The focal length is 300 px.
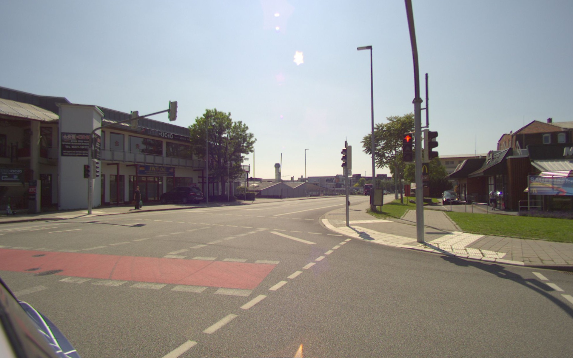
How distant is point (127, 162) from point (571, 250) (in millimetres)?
32014

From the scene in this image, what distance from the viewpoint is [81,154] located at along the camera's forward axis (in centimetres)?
2261

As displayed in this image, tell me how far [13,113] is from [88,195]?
278 inches

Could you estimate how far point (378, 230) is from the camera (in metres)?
10.2

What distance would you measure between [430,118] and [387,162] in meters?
23.6

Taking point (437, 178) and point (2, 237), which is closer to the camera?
point (2, 237)

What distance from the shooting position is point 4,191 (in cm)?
2175

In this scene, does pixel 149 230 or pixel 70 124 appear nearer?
pixel 149 230

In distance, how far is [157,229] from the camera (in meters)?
10.4

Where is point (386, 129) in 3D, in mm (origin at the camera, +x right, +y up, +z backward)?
(10294, 4693, -29373)

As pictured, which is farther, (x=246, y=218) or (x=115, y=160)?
(x=115, y=160)

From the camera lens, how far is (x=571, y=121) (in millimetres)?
63369

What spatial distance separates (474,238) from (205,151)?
99.0 ft

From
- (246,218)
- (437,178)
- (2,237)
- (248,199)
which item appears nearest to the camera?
(2,237)

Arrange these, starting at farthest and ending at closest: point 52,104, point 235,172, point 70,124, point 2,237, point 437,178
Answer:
point 437,178, point 235,172, point 52,104, point 70,124, point 2,237

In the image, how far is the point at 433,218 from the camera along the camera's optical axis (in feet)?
44.6

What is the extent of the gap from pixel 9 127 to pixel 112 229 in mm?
24976

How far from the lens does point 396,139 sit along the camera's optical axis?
27.7m

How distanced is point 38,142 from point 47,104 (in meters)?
5.02

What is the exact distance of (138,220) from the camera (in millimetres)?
13343

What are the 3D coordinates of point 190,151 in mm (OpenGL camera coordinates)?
(-10735, 2983, -34823)

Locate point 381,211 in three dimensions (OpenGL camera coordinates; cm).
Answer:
(534, -175, -1604)

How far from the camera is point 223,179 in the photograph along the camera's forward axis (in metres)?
37.3
